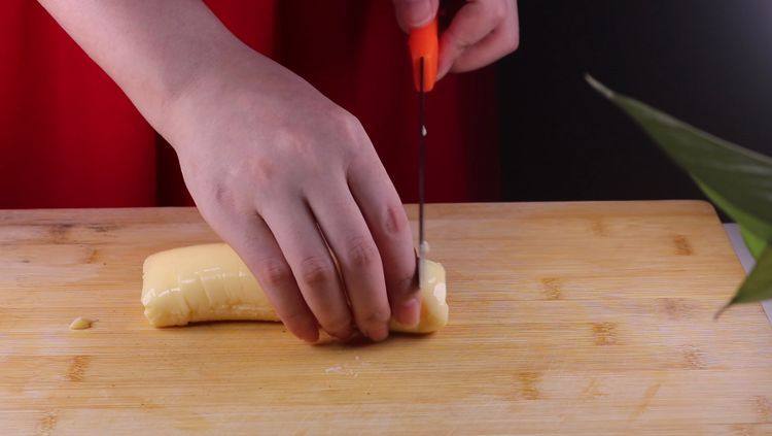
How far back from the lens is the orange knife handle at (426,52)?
74.5 cm.
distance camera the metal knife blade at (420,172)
73.0 cm.
